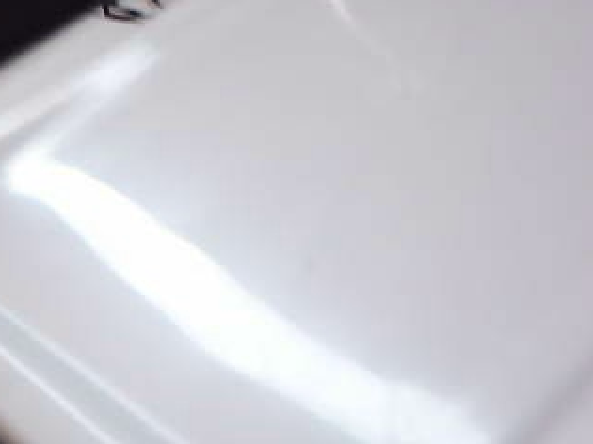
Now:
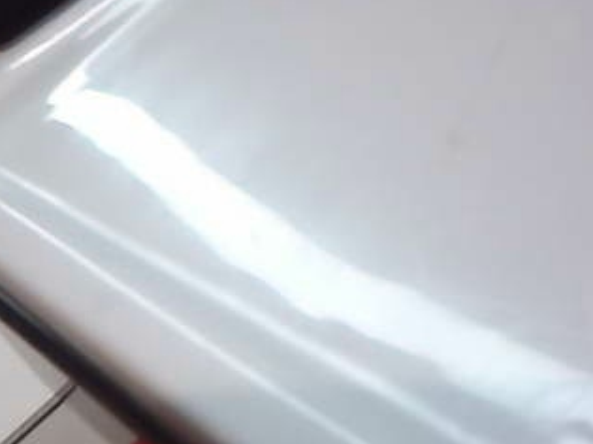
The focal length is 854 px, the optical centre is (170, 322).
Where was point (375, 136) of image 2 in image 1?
[300, 207]
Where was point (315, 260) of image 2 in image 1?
[252, 302]
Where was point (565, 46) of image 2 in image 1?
[447, 146]
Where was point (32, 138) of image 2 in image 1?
[7, 193]
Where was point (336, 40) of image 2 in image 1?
[268, 128]
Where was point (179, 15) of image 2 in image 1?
[135, 97]
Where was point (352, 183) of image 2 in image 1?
[282, 243]
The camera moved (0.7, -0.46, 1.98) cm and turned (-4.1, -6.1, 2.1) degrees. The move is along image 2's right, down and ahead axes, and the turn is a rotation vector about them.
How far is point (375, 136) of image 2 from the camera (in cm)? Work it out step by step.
In image 1: (300, 207)
Lens distortion: small
Without the rotation = (300, 207) rotated by (4.1, 6.1, -2.1) degrees = (392, 134)
Disparity in x = 392 − 375 = 17 px
Pixels from centre = 392 − 170 = 222 px
Depth = (focal length × move right − pixels from centre × move ahead) / disparity = (854 × 0.7 − 222 × 1.98) / 17 = (597.8 − 439.56) / 17 = 158.24 / 17 = 9.3 cm
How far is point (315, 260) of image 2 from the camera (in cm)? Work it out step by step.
In image 1: (252, 302)
Lens distortion: small
Without the rotation = (252, 302) rotated by (4.1, 6.1, -2.1) degrees = (344, 235)
Disparity in x = 344 − 315 = 29 px
Pixels from centre = 344 − 170 = 174 px
Depth = (focal length × move right − pixels from centre × move ahead) / disparity = (854 × 0.7 − 174 × 1.98) / 29 = (597.8 − 344.52) / 29 = 253.28 / 29 = 8.7 cm
